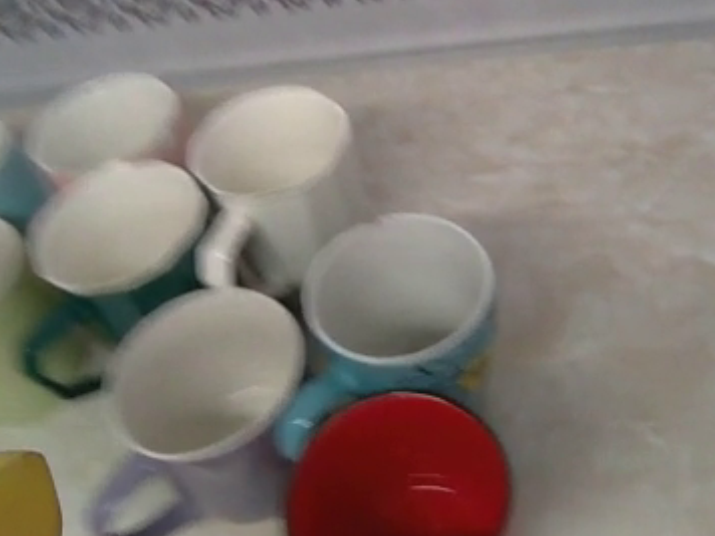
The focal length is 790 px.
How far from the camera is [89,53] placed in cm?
68.6

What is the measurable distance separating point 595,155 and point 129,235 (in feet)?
0.974

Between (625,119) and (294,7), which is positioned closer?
(625,119)

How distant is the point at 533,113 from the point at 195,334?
29.5 cm

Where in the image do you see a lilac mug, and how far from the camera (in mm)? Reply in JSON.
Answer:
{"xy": [199, 398], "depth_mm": 415}

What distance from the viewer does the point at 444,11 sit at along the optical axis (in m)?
0.622

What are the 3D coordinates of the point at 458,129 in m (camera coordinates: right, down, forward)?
(0.073, -0.099, 0.557)

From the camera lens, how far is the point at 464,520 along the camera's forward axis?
1.205ft

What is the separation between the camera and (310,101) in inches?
16.95

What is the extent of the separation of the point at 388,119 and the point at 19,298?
281 mm

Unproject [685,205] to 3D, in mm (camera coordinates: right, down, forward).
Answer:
(204, -38, 471)

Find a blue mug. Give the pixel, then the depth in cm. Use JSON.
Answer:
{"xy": [396, 294], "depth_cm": 38.9}

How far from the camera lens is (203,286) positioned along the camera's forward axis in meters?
0.403

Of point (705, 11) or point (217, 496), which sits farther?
point (705, 11)

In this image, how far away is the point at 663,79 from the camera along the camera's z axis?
548 mm

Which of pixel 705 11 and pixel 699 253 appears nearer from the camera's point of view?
pixel 699 253

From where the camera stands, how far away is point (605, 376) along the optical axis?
0.412 meters

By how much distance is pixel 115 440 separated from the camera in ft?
1.487

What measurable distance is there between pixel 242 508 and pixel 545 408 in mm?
157
